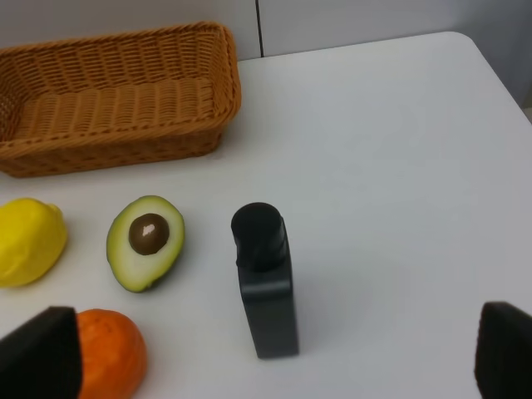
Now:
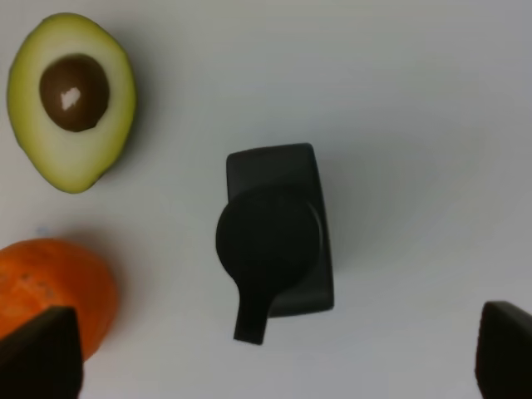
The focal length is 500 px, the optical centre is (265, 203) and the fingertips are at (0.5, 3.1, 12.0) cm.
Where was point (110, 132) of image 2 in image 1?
[164, 257]
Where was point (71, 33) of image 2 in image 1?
[153, 204]
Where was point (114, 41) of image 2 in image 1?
[176, 211]
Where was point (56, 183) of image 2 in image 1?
[123, 285]
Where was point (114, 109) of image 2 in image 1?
[169, 244]
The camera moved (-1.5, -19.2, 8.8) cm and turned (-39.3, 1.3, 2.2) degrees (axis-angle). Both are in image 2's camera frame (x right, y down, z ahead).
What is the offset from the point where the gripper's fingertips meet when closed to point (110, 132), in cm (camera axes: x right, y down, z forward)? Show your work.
Same point in image 1: (164, 257)
Lens distortion: small
Without the rotation = (164, 257) rotated by (39.3, -1.3, -2.2) degrees = (127, -119)
Shift in y = -119 - 132 = -251 px
Pixels from centre = -119 - 203 = -322 px
Depth = (focal length × move down - pixels from centre × move ahead) / shift = (500 × (-19.2) - (-322) × 8.8) / (-251) = (-9600 - (-2833.6)) / (-251) = -6766.4 / (-251) = 27.0 cm
Right of the camera = (x - centre x) × depth / focal length = (110 - 265) × 27.0 / 500 = -8.4 cm
Down from the camera = (y - centre y) × depth / focal length = (132 - 203) × 27.0 / 500 = -3.8 cm
Offset = (right, down, depth) - fingertips = (-8.4, -3.8, 27.0) - (0.5, 3.1, 12.0) = (-8.9, -6.9, 15.0) cm
Would closing now pinch that exact spot? no
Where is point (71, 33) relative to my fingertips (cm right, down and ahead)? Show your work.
Same point in image 1: (153, 204)
Lens distortion: small
Without the rotation = (153, 204) rotated by (39.3, -1.3, -2.2) degrees = (99, -199)
Shift in y = -199 - 33 = -232 px
Pixels from centre = -199 - 203 = -402 px
Depth = (focal length × move down - pixels from centre × move ahead) / shift = (500 × (-19.2) - (-402) × 8.8) / (-232) = (-9600 - (-3537.6)) / (-232) = -6062.4 / (-232) = 26.1 cm
Right of the camera = (x - centre x) × depth / focal length = (71 - 265) × 26.1 / 500 = -10.1 cm
Down from the camera = (y - centre y) × depth / focal length = (33 - 203) × 26.1 / 500 = -8.9 cm
Offset = (right, down, depth) - fingertips = (-10.1, -8.9, 26.1) - (0.5, 3.1, 12.0) = (-10.6, -12.0, 14.1) cm
Would closing now pinch that exact spot? no
